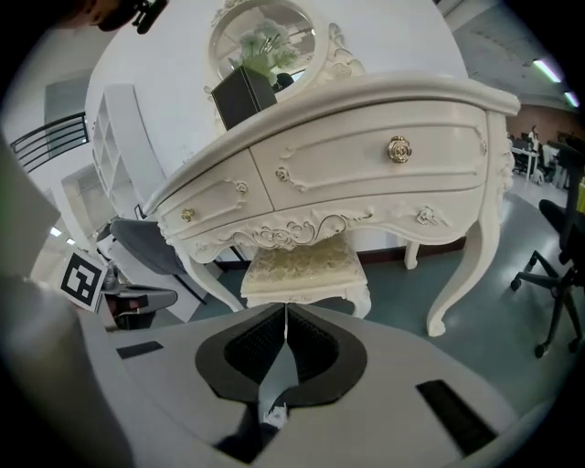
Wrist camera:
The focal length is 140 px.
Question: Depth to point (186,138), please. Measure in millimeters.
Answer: 562 mm

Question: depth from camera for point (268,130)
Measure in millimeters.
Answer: 164 mm

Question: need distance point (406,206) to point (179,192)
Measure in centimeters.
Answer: 42.6 cm

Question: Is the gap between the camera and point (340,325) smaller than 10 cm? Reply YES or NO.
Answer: YES

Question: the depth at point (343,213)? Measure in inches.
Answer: 8.2 in

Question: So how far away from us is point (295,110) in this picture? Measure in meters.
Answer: 0.138 m

